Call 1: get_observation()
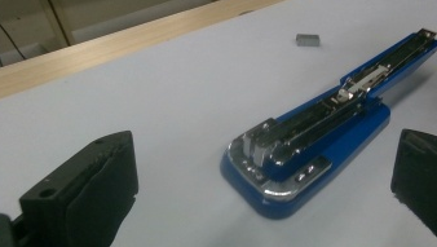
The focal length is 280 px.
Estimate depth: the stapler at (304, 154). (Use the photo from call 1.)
16.5cm
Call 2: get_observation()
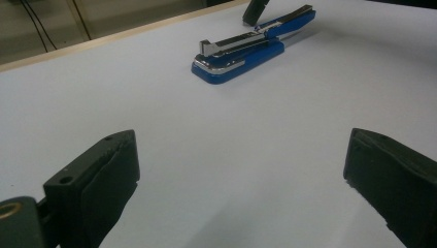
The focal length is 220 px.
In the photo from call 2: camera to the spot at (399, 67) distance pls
28.0cm
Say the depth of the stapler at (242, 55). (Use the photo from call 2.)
28.4cm
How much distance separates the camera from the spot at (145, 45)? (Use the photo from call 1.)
35.3cm
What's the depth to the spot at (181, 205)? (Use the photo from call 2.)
15.4cm
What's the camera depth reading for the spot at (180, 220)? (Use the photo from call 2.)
14.7cm
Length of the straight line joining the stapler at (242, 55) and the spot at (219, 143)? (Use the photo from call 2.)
14.0cm
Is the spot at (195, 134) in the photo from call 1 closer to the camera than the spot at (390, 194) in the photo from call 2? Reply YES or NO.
NO
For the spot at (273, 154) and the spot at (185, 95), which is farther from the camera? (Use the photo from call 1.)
the spot at (185, 95)
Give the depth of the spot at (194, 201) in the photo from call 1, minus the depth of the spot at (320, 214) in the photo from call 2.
2.3cm
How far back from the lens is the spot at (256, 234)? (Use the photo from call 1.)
15.2cm
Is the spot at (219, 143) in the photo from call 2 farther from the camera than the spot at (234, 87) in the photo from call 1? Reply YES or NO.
NO
